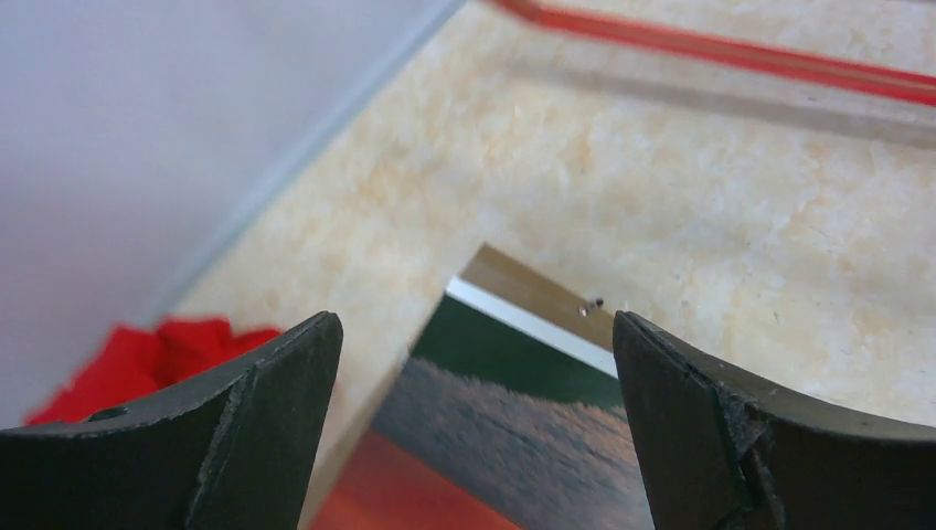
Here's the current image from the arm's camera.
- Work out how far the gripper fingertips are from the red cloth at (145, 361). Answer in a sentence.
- Distance from the claw tips to the red cloth at (145, 361) is estimated at 38.5 centimeters.
